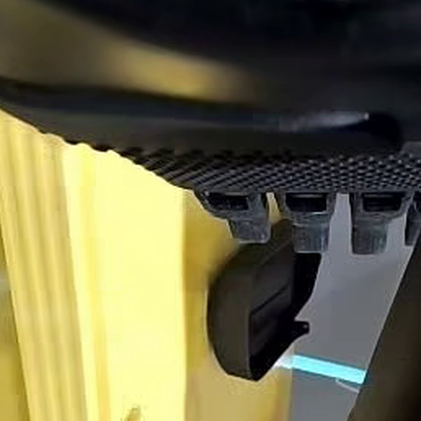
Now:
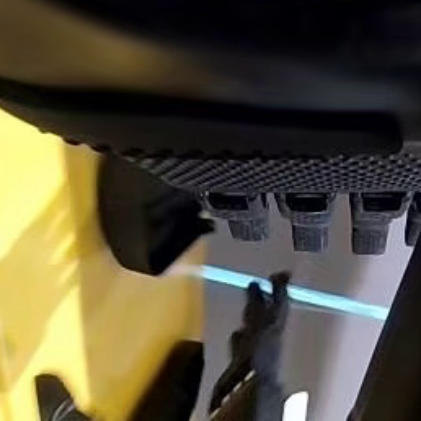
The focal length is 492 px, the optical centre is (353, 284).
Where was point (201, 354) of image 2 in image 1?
out of view
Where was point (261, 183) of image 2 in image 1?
on the gripper
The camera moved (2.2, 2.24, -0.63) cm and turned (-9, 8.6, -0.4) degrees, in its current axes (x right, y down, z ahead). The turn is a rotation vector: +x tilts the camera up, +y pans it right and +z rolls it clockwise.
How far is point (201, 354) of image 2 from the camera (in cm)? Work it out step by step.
Same point in image 1: out of view, so can't triangulate
Depth by eye ≈ 73.5 cm
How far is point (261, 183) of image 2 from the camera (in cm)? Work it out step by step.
Same point in image 1: it moves with the camera, so can't triangulate
Depth by eye ≈ 11.2 cm
